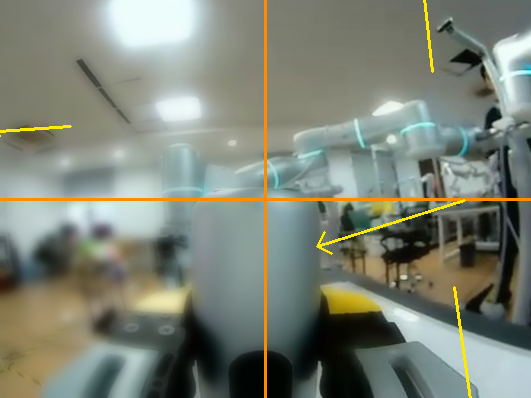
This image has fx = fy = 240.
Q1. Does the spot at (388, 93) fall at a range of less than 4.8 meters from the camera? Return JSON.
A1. {"estimate": true}

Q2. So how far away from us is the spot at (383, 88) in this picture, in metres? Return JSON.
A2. {"estimate_m": 3.08}

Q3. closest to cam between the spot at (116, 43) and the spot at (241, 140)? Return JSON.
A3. {"estimate": "spot at (116, 43)"}

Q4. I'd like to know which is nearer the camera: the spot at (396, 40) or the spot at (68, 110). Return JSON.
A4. {"estimate": "spot at (396, 40)"}

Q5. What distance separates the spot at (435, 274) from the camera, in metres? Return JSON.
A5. {"estimate_m": 2.40}

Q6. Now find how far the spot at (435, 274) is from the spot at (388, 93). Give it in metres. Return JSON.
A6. {"estimate_m": 2.78}

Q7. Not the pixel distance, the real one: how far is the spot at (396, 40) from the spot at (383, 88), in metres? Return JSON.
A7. {"estimate_m": 1.17}

